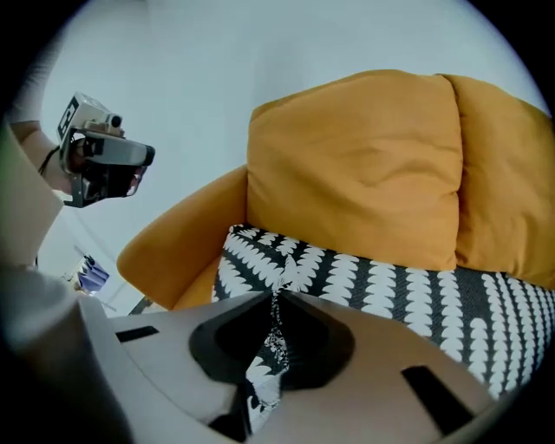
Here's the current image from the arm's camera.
nearer item, the point at (193, 200) vs the point at (176, 131):
The point at (193, 200)
nearest pick (the point at (234, 188), the point at (185, 177)):
The point at (234, 188)
camera-nearest of the point at (185, 120) and the point at (165, 219):
The point at (165, 219)
depth at the point at (172, 117):
56.3 cm
